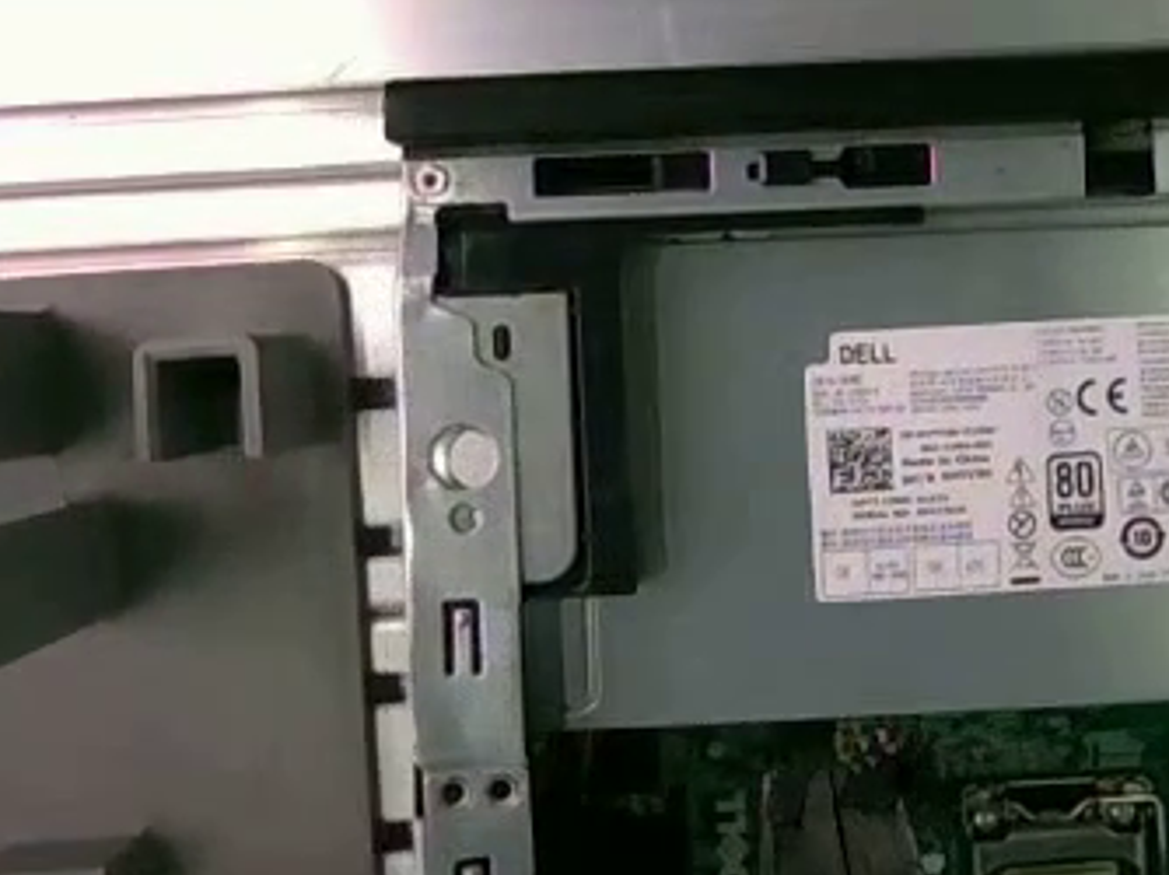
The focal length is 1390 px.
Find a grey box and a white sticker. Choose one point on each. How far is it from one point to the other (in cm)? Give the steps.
Grey box: pixel (722, 635), depth ≈ 21.7 cm
White sticker: pixel (1065, 456), depth ≈ 21.9 cm
Gap in the image plane ≈ 6.1 cm
Depth gap = 21.9 - 21.7 = 0.2 cm
Straight-line distance = √(gap in the image plane² + depth gap²) = √(6.1² + 0.2²) = 6.1 cm
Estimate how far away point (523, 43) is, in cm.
37.8
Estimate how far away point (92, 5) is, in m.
0.38
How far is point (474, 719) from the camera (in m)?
0.20
